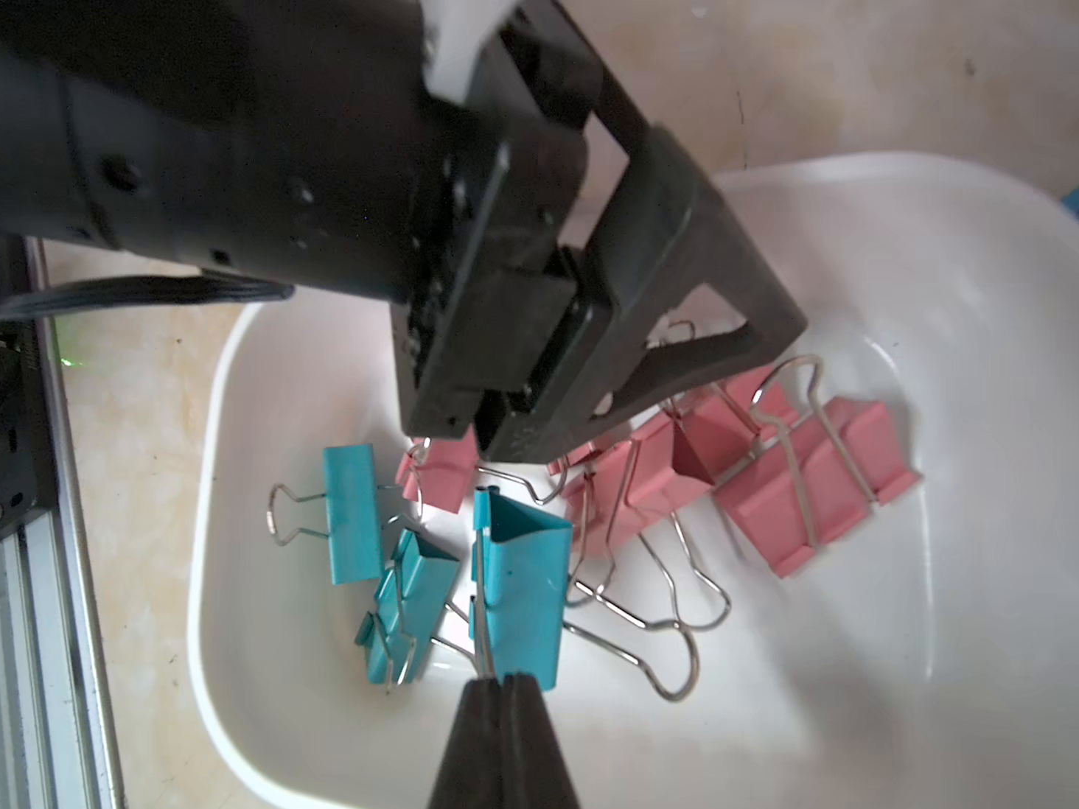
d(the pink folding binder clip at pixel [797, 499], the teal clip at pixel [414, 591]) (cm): 13.3
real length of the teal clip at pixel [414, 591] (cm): 5.5
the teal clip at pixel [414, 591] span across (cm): 2.7
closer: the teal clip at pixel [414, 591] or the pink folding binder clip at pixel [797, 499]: pink folding binder clip
